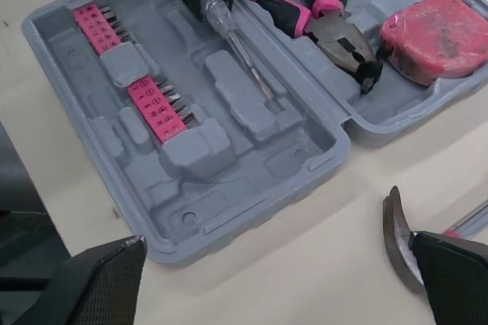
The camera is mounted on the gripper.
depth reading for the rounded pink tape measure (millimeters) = 224
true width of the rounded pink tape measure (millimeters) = 60
